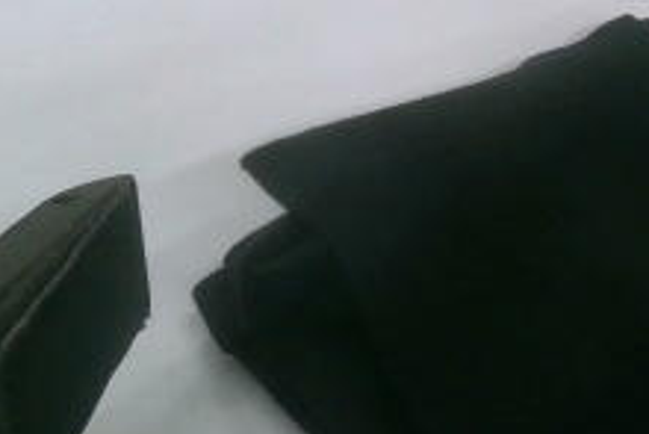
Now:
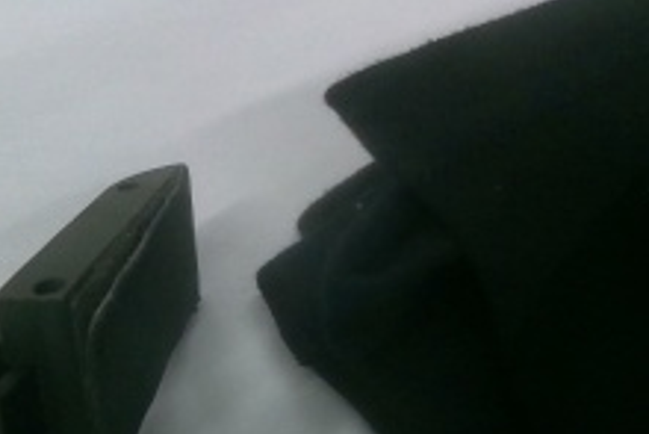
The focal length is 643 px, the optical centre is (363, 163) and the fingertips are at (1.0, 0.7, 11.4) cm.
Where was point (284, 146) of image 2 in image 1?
[212, 199]
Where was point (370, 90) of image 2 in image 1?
[276, 158]
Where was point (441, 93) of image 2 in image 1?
[330, 163]
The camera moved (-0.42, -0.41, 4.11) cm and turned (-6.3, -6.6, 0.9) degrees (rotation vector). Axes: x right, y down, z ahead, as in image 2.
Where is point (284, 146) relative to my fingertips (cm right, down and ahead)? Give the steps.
Match in image 1: (212, 199)
Lens distortion: small, but there's too little parallax to triangulate reliably
Depth by eye ≈ 12.2 cm
Right of the camera = (x - centre x) * depth / focal length = (284 - 363) * 12.2 / 643 = -1.5 cm
Down from the camera = (y - centre y) * depth / focal length = (146 - 163) * 12.2 / 643 = -0.3 cm
Offset = (right, down, depth) - fingertips = (-1.5, -0.3, 12.2) - (1.0, 0.7, 11.4) = (-2.5, -1.0, 0.8) cm
Is that point where the fingertips would close? maybe
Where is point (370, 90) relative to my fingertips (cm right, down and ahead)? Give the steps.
Match in image 1: (276, 158)
Lens distortion: small
Corrected for the turn = (276, 158) rotated by (6.3, 6.6, -0.9) degrees = (350, 88)
Disparity in x = 350 - 370 = -20 px
Pixels from centre = 350 - 363 = -13 px
Depth = (focal length * move right - pixels from centre * move ahead) / disparity = (643 * (-0.42) - (-13) * 4.11) / (-20) = (-270.06 - (-53.43)) / (-20) = -216.63 / (-20) = 10.8 cm
Right of the camera = (x - centre x) * depth / focal length = (370 - 363) * 10.8 / 643 = 0.1 cm
Down from the camera = (y - centre y) * depth / focal length = (90 - 163) * 10.8 / 643 = -1.2 cm
Offset = (right, down, depth) - fingertips = (0.1, -1.2, 10.8) - (1.0, 0.7, 11.4) = (-0.9, -1.9, -0.6) cm
Is that point where the fingertips would close? no
